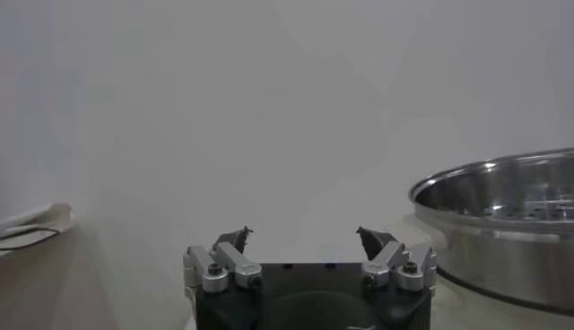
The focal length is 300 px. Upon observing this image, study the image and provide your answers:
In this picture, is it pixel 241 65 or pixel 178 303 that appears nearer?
pixel 241 65

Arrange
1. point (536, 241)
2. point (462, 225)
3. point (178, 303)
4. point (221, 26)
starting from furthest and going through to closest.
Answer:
point (178, 303)
point (221, 26)
point (462, 225)
point (536, 241)

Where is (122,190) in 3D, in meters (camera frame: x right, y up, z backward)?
(-0.357, -0.052, -0.630)

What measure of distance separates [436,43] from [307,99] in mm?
298

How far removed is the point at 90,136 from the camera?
61.0 centimetres

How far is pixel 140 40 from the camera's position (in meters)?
0.590

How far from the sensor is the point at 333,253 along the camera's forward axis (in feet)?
2.239

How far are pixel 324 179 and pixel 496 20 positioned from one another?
49.7 centimetres

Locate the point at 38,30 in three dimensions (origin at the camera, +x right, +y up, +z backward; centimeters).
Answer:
(-49.4, 26.6, -57.6)

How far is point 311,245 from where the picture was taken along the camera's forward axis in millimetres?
675

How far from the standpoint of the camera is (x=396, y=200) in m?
0.667

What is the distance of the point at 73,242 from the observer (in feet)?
2.105

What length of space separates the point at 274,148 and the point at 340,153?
14.3 cm

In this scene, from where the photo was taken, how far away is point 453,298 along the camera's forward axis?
0.972 feet

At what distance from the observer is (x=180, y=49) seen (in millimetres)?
597

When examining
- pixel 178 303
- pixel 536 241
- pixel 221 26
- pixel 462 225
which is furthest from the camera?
pixel 178 303

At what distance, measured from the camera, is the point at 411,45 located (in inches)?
24.35

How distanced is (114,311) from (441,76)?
0.903 m

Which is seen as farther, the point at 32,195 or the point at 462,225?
the point at 32,195

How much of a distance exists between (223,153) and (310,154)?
7.36 inches

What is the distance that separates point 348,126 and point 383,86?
11.3 centimetres

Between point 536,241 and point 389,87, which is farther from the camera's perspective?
point 389,87

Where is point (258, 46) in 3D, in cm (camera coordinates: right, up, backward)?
(-6.1, 24.6, -60.5)
